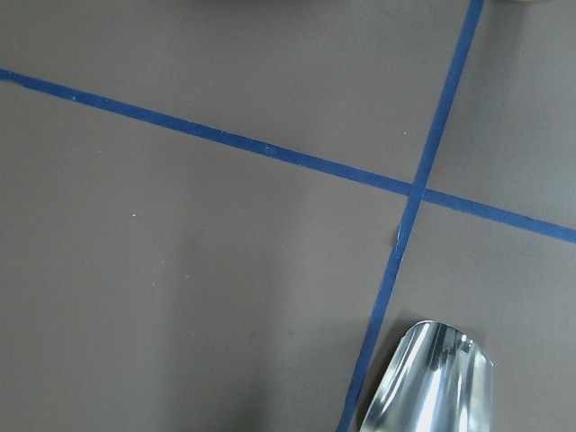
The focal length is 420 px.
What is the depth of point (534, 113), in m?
0.32
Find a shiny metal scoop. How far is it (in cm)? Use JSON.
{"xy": [435, 389], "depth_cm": 32.1}
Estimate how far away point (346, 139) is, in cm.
32.6
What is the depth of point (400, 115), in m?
0.32
